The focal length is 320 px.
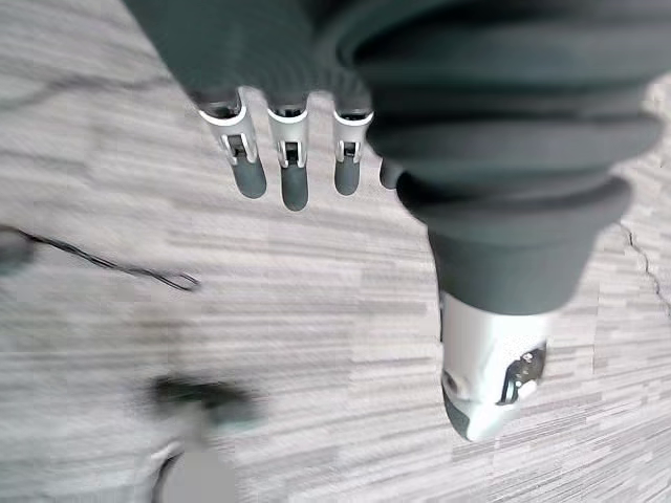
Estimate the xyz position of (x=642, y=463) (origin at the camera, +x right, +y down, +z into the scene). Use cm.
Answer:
(131.4, 90.1, 137.7)

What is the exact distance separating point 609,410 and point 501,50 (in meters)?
1.666

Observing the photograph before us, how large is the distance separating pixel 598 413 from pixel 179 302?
4.818 ft

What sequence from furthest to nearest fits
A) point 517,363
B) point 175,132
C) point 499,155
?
point 175,132 → point 517,363 → point 499,155

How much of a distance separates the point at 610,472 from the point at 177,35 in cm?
182.2

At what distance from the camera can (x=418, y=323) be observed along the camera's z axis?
789mm

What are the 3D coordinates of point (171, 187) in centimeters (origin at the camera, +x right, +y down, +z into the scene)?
(-29.0, -12.2, 53.6)

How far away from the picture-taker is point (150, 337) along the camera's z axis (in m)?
0.524

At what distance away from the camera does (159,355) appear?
1.738ft

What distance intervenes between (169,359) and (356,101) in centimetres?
58.0

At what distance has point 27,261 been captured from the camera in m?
0.454

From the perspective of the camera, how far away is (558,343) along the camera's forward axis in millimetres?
1052

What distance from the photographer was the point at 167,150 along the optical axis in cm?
53.4

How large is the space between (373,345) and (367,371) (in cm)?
6.1

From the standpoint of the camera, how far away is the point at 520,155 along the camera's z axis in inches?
2.02

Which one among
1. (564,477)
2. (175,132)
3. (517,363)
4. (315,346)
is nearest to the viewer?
(517,363)

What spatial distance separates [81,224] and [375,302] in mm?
554

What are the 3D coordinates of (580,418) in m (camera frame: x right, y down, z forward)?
(0.836, 0.563, 1.123)

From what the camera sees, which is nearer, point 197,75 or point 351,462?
point 197,75

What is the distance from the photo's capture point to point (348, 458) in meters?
0.713

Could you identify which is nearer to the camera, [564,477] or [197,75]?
[197,75]

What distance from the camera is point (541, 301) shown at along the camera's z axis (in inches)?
2.85

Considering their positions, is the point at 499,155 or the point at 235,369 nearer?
the point at 499,155
